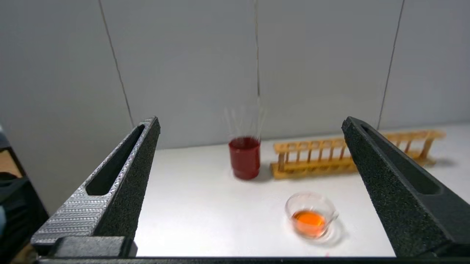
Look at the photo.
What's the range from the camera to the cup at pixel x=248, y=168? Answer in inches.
Roughly 23.2 inches
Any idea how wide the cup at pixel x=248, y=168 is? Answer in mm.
Roughly 73 millimetres
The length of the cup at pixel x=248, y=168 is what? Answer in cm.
Roughly 11.0 centimetres
